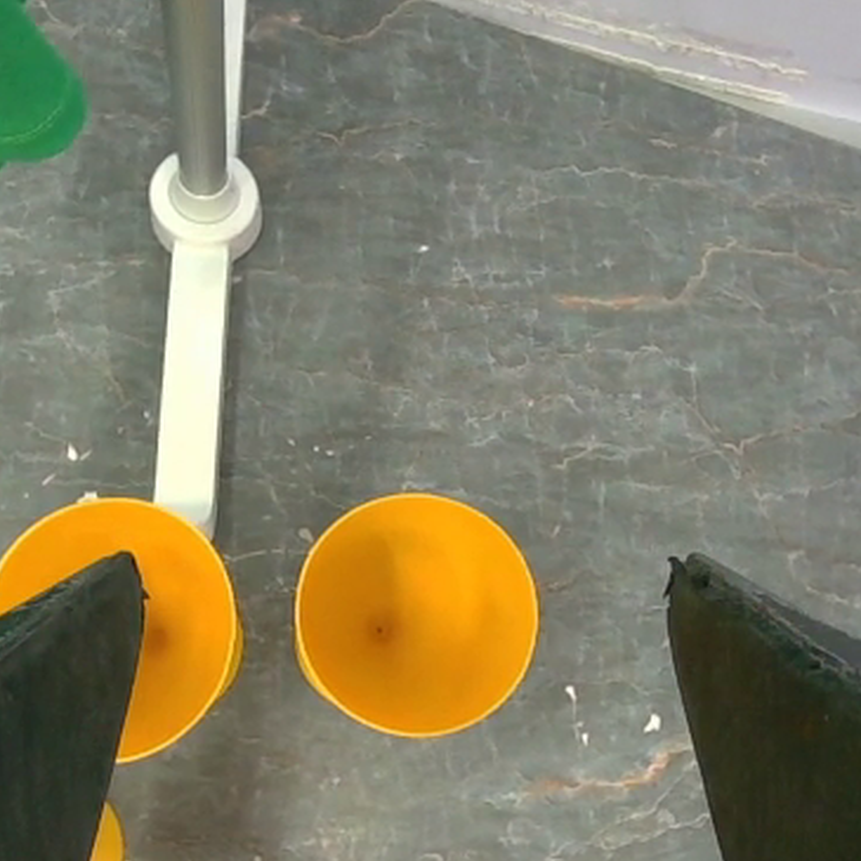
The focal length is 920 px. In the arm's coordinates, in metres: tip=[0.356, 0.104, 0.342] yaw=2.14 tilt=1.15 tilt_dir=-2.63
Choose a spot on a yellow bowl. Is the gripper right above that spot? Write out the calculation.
Yellow bowl: pixel (416, 590)
Going straight down, the gripper lands at: (332, 662)
Offset right in the picture ~ 0.039 m
Offset up in the picture ~ 0.035 m
Picture right, in the arm's axes = (cos(yaw), sin(yaw)) = (cos(2.14), sin(2.14)) = (-0.539, 0.842)
Picture up, in the arm's axes = (-sin(yaw), cos(yaw)) = (-0.842, -0.539)
Move = offset right * picture right + offset up * picture up = 0.039 * (-0.539, 0.842) + 0.035 * (-0.842, -0.539) = (-0.050, 0.014) m
Goal = tip + move = (0.356, 0.104) + (-0.050, 0.014) = (0.306, 0.118) m
Length of the move = sqrt((-0.050)**2 + 0.014**2) = 0.052 m
Lined up (within 0.02 m)? 0.052 >= 0.02, so no
